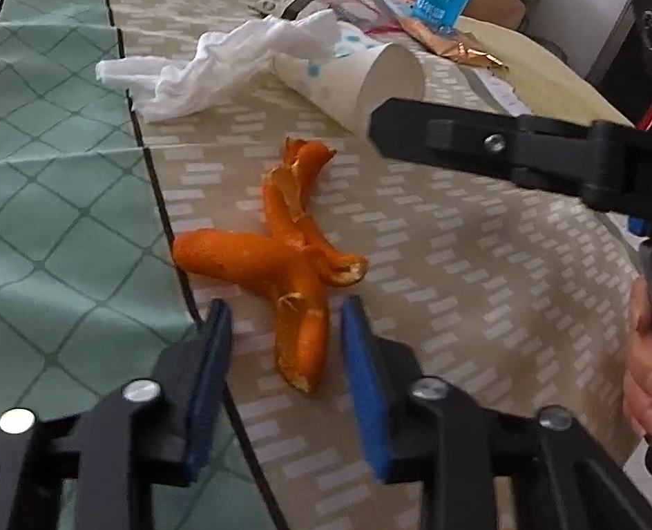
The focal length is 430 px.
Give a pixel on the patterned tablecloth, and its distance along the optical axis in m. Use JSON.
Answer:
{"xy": [461, 268], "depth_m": 0.176}

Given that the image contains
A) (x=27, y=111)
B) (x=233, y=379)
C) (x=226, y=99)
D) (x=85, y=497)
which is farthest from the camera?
(x=226, y=99)

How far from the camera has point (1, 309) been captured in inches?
3.74

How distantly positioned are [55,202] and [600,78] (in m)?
1.571

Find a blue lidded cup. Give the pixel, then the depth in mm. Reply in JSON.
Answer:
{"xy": [443, 2], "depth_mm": 370}

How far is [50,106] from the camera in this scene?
15.5 cm

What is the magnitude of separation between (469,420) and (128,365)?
3.40 inches

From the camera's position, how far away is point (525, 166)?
0.101 meters

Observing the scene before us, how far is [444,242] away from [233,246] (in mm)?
98

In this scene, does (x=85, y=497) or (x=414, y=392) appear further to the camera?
(x=414, y=392)

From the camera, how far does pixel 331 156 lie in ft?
0.570

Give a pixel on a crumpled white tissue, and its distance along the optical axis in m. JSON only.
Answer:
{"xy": [212, 68], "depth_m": 0.166}

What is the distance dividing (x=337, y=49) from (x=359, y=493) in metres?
0.183

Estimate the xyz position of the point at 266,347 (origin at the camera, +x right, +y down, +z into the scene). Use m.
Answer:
(-0.018, 0.025, 0.126)

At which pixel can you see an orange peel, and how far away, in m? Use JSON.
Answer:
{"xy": [281, 254], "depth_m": 0.126}

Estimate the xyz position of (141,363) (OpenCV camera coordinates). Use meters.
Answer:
(-0.050, 0.028, 0.108)

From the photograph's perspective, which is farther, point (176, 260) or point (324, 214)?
point (324, 214)

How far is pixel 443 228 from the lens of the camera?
18.8 cm

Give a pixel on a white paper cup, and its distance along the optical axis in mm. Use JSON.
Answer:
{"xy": [357, 81], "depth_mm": 182}

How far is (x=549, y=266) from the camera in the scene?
0.649 feet

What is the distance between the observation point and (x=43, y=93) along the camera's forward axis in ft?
0.516

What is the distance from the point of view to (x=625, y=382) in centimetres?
15.3
